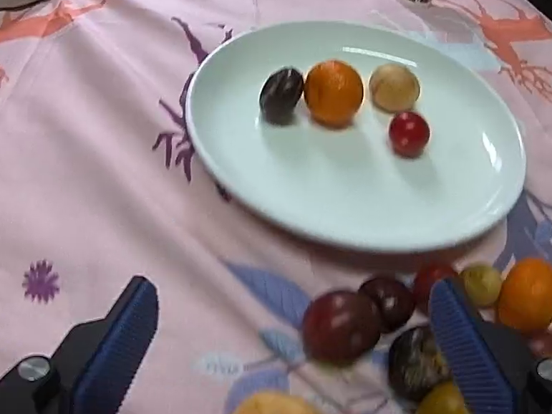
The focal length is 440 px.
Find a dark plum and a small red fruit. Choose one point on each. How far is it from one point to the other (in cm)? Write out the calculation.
Dark plum: pixel (282, 94), depth ~ 31.7 cm
Small red fruit: pixel (408, 133), depth ~ 30.8 cm
Gap across the image ~ 9.5 cm
Depth gap = 31.7 - 30.8 = 0.9 cm
Distance = sqrt(gap across the image**2 + depth gap**2) = sqrt(9.5**2 + 0.9**2) = 9.5 cm
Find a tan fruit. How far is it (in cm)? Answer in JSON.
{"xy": [394, 87], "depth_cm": 34.1}
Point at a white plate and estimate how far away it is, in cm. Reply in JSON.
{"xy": [364, 223], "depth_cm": 27.5}
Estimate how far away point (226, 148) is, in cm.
29.8
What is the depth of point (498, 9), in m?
0.538
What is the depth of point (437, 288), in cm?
11.4
